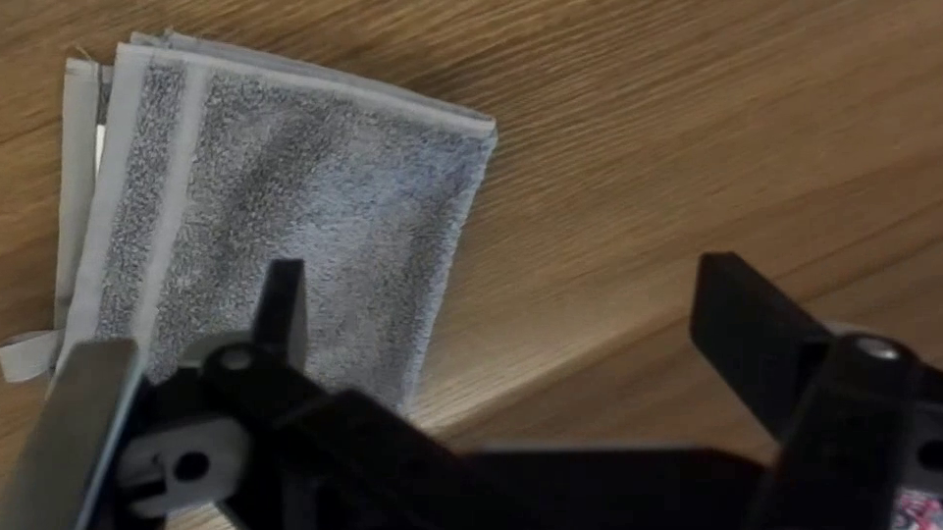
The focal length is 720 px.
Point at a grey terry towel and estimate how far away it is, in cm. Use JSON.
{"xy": [279, 158], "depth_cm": 30.6}
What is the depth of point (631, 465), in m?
0.091
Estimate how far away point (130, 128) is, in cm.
29.8
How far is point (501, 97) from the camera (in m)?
0.341
